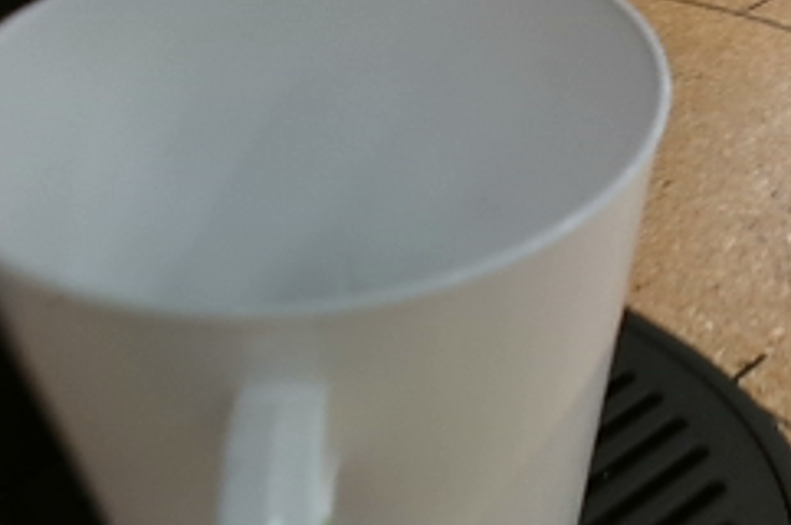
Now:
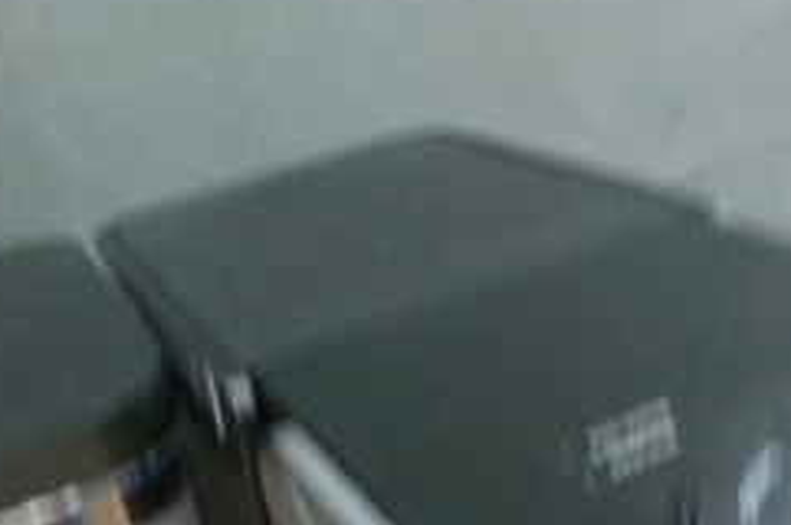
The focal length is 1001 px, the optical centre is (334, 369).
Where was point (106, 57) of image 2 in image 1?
out of view
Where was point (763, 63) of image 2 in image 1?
out of view
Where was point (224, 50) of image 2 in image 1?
out of view
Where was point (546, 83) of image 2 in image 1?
out of view
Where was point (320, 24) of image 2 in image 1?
out of view
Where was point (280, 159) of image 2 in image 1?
out of view
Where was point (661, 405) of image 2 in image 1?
out of view
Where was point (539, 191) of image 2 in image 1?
out of view
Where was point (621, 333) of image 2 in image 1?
out of view
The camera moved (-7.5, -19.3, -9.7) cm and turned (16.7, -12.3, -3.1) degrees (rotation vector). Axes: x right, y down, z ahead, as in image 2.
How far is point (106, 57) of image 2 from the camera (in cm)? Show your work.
In image 1: out of view, so can't triangulate
Estimated depth ≈ 41.7 cm
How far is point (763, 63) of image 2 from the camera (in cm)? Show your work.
In image 1: out of view, so can't triangulate
Estimated depth ≈ 59.7 cm
